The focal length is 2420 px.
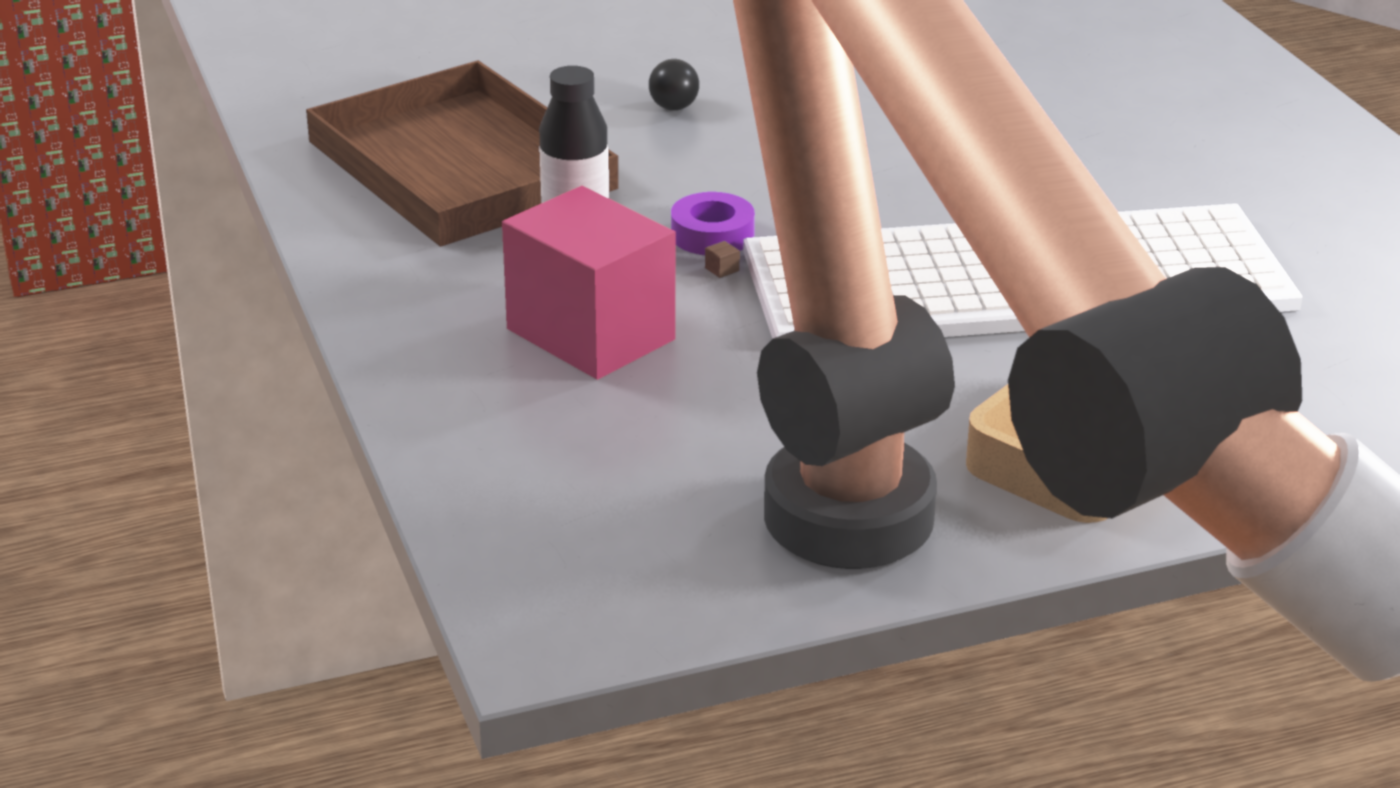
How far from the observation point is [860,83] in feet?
6.303

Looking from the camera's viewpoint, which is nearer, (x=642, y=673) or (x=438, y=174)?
(x=642, y=673)

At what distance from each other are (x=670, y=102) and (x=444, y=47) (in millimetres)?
225

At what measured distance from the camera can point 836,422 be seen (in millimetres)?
1326

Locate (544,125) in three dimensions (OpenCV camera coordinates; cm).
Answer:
(-10.6, -18.2, 164.4)

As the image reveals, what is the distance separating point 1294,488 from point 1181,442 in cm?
5.5

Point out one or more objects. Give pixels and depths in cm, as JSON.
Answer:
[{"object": "ball", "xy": [673, 84], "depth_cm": 185.2}]

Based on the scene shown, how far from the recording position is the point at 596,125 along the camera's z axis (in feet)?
5.382

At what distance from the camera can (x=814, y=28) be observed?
1287mm

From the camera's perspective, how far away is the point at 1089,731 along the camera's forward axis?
267.3cm

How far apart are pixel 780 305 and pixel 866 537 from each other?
0.907 feet

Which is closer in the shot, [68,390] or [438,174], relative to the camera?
[438,174]

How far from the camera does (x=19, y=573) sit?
290.1 cm

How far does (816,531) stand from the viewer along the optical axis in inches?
54.13

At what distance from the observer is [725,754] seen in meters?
2.637

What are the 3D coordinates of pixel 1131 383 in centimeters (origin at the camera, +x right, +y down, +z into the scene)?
(15.7, -0.4, 88.4)

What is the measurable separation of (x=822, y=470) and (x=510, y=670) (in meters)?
0.214

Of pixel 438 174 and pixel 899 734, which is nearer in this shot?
pixel 438 174
